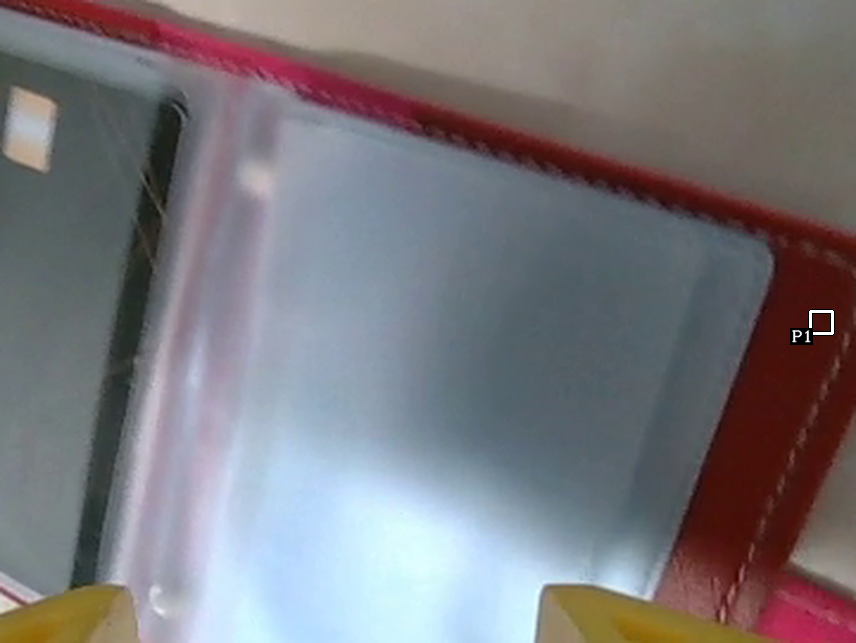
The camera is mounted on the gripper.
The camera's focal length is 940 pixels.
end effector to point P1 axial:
23 mm
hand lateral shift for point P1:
55 mm to the right
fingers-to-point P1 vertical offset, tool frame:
22 mm up
